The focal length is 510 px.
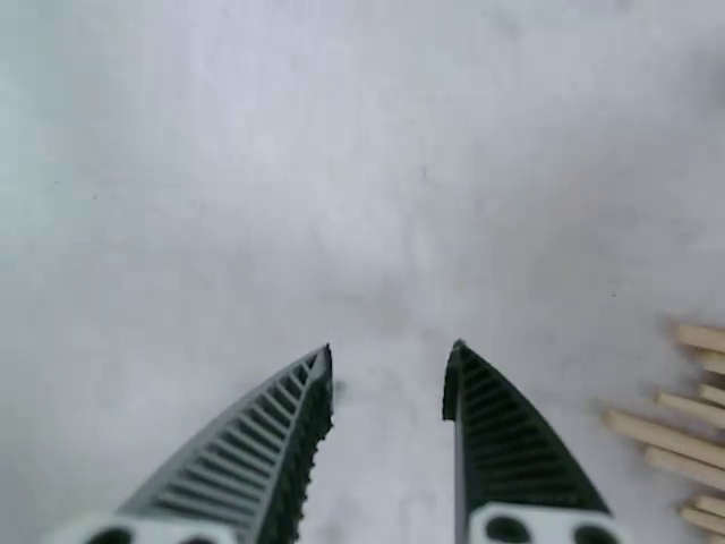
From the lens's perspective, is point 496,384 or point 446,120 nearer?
point 496,384

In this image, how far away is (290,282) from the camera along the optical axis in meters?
0.152

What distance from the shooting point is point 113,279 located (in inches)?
6.19

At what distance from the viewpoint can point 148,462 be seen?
158 mm

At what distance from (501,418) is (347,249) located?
2.73 inches

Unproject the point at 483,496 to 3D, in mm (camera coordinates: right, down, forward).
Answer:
(19, 36, 83)

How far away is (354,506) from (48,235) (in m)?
0.125

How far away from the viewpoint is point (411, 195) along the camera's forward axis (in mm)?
148

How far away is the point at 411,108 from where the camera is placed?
0.148 m

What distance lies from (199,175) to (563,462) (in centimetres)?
12.3

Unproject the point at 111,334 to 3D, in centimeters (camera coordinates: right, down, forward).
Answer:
(-7.7, 1.9, 15.8)

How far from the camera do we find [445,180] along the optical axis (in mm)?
147

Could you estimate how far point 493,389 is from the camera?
0.353 feet

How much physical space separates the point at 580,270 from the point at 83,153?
152 millimetres

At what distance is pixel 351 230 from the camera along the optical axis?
15.0cm

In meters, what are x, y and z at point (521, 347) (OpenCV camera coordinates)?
(0.045, 0.021, 0.146)

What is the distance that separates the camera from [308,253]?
0.152 metres

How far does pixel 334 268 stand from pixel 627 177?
8.6 centimetres

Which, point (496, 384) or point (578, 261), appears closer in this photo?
point (496, 384)

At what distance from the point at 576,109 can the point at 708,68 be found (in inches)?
1.45

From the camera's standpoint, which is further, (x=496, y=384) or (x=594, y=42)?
(x=594, y=42)
